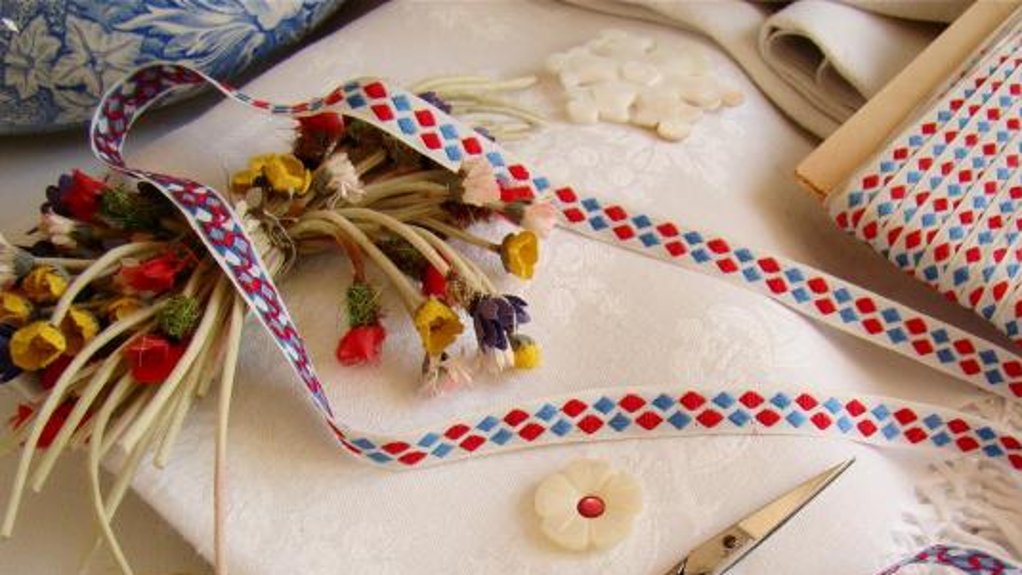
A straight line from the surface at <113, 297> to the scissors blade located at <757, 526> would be 14.2 cm long.
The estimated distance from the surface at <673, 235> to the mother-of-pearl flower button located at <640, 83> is 5.6 cm.
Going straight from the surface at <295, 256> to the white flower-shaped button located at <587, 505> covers 9.0 cm.
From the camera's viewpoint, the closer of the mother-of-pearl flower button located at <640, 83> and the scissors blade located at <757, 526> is the scissors blade.
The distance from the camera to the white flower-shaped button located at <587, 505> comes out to 34.8 cm.
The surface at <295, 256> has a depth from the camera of 37.8 cm.
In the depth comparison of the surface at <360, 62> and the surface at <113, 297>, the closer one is the surface at <113, 297>.
